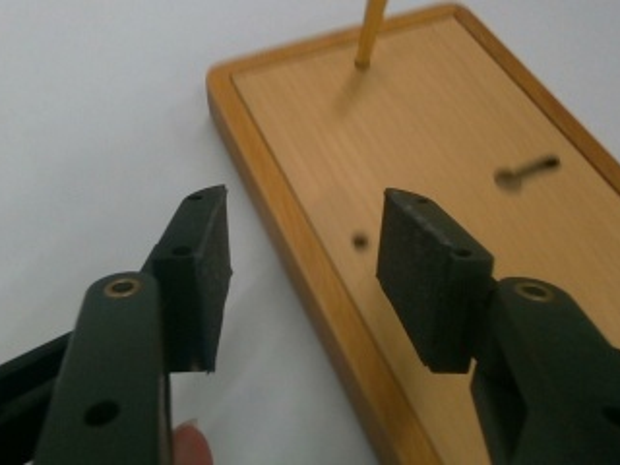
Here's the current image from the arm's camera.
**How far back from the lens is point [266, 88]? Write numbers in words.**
Sixteen centimetres.

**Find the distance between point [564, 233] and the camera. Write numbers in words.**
Fifteen centimetres.

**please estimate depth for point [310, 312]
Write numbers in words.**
Fourteen centimetres.

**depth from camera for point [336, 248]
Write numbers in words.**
Fourteen centimetres.

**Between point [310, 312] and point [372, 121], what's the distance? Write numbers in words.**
Eight centimetres.

